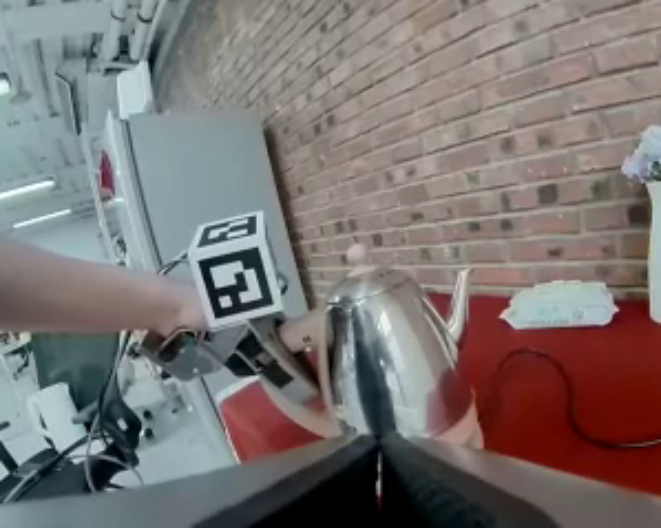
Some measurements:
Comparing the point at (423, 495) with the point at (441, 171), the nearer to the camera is the point at (423, 495).
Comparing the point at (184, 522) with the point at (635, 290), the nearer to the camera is the point at (184, 522).
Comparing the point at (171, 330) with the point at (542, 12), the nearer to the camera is the point at (171, 330).
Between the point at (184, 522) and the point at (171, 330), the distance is 11.3 inches.
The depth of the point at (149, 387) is 93.4 inches.
